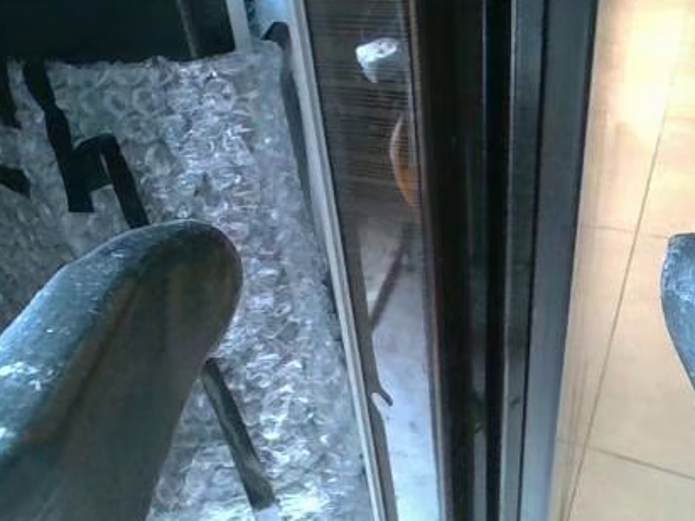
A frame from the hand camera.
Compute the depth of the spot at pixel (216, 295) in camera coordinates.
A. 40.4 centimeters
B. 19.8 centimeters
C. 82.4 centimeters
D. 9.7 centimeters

D

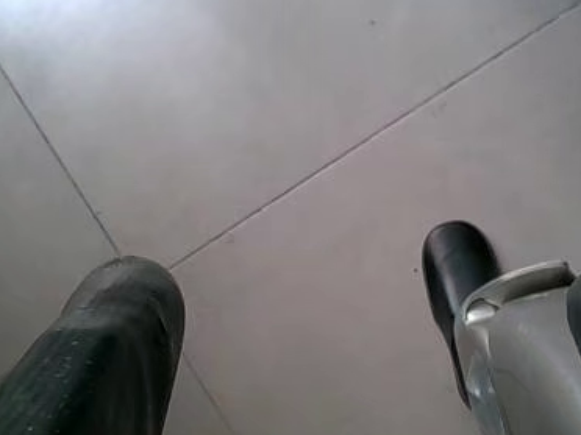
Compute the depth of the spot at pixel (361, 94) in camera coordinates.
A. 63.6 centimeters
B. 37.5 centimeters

A

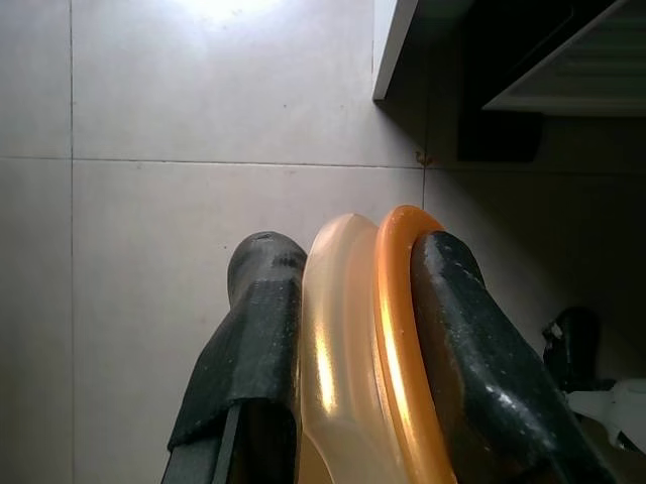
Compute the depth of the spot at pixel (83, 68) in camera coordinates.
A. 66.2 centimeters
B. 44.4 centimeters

A

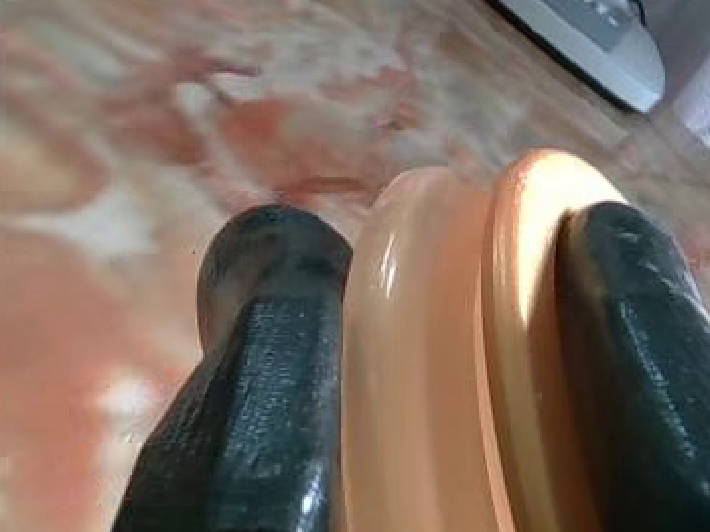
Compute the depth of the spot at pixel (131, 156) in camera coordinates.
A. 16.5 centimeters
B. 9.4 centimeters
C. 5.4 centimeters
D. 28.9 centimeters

D

